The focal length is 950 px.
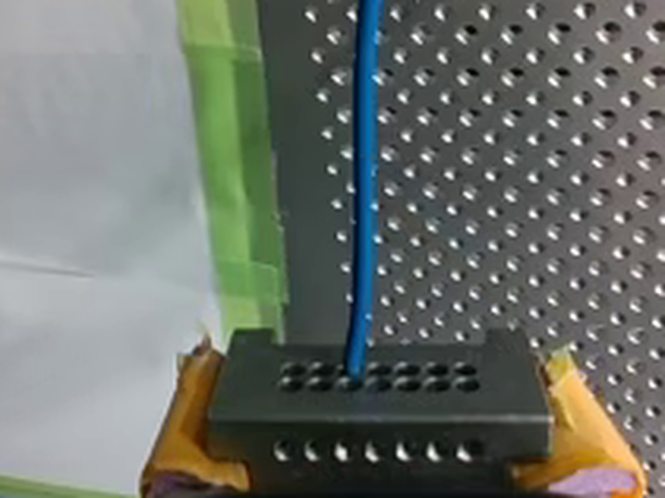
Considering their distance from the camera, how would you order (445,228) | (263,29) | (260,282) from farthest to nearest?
(260,282), (445,228), (263,29)

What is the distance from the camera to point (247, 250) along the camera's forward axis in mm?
521

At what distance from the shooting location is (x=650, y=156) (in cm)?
42.3

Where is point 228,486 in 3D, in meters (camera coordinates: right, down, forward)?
(-0.012, 0.029, 0.114)

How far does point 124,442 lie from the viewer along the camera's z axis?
655 millimetres

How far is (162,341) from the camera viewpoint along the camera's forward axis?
587mm

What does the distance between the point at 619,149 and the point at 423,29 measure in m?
0.10

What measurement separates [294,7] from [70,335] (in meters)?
0.29

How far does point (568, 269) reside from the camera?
0.47 metres

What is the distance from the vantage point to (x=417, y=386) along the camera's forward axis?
0.389 feet

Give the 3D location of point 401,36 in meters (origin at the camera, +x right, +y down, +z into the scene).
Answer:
(0.031, -0.095, 0.424)

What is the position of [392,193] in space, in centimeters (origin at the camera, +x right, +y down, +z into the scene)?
(3.0, -2.8, 47.4)

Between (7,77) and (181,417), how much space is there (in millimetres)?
436

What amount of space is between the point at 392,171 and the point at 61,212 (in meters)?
0.21

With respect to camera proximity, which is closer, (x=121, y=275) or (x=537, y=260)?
(x=537, y=260)

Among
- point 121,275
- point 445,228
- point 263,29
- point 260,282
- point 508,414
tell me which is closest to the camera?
point 508,414

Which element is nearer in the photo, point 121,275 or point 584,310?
point 584,310

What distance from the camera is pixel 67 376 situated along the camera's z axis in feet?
2.10

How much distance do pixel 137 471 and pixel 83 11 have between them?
0.34 meters

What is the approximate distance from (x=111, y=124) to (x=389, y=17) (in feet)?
0.56

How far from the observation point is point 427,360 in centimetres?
12.3

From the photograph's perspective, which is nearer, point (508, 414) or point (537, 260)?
point (508, 414)

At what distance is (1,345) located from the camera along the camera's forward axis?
25.49 inches
